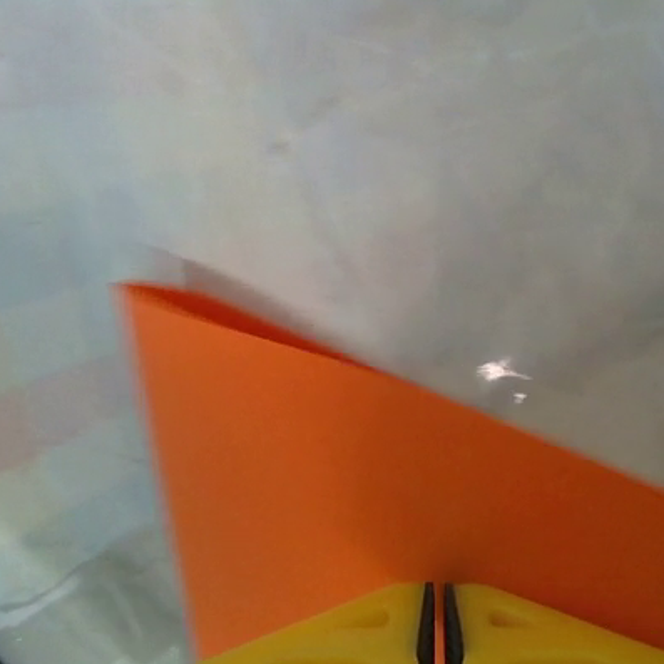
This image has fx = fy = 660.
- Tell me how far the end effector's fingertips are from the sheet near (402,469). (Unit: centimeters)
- 2.3 cm.
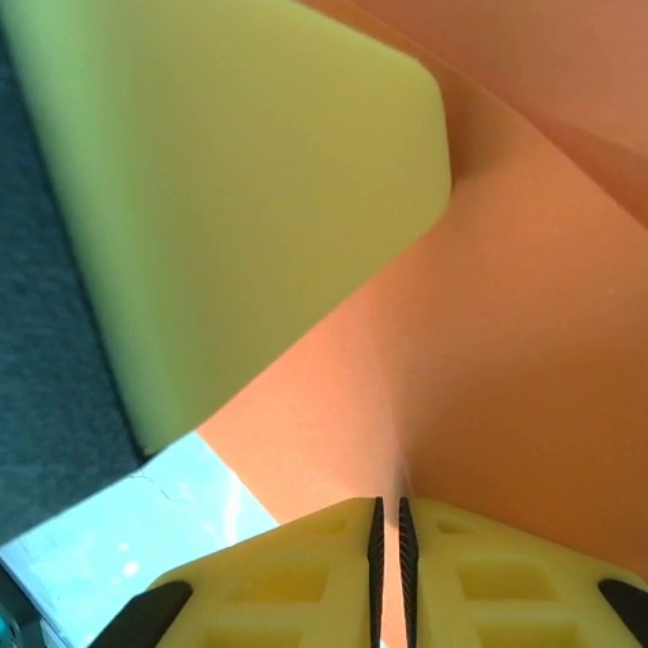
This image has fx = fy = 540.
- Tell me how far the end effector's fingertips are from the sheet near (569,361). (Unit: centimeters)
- 4.4 cm.
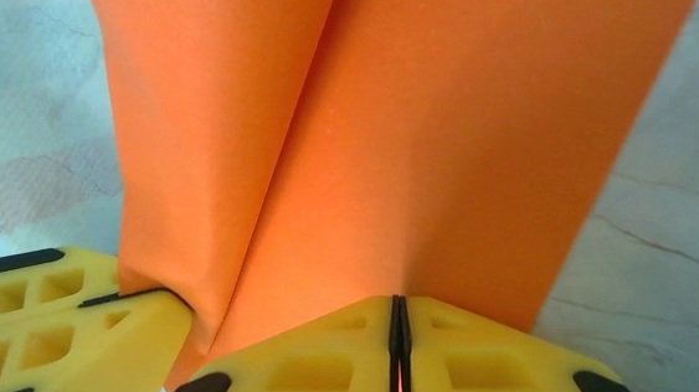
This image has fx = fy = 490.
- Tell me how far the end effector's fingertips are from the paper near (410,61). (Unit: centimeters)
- 5.0 cm.
